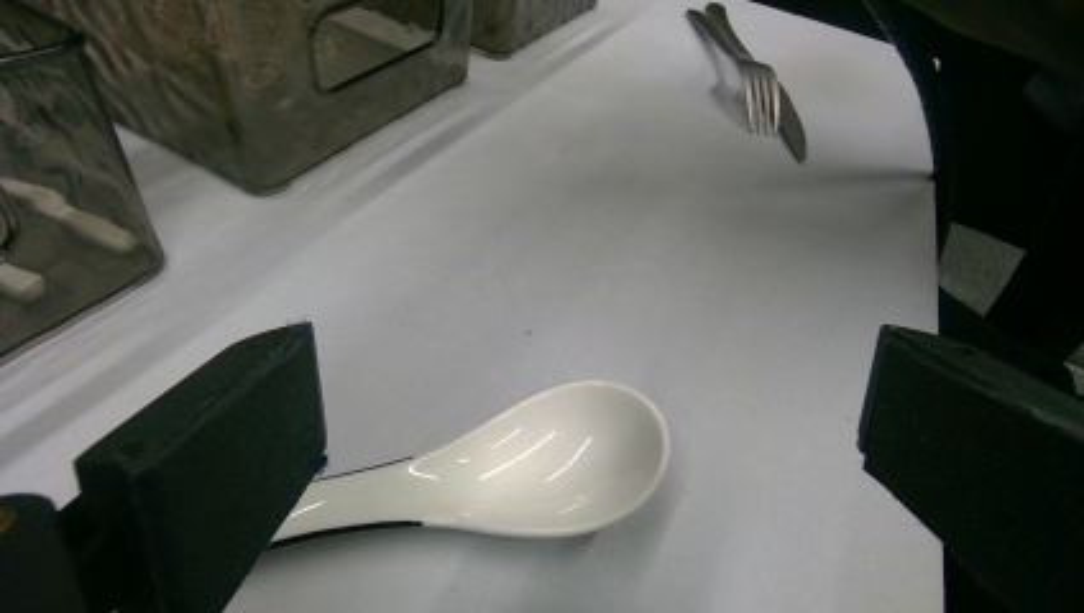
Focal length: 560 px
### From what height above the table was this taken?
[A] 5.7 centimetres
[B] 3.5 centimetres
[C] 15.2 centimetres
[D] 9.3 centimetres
[C] 15.2 centimetres

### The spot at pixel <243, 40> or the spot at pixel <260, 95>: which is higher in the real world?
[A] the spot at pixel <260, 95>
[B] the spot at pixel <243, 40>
[B] the spot at pixel <243, 40>

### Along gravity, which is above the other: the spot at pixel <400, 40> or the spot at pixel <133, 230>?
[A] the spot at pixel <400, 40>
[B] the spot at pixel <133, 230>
[A] the spot at pixel <400, 40>

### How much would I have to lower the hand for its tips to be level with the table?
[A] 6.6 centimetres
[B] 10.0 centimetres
[A] 6.6 centimetres

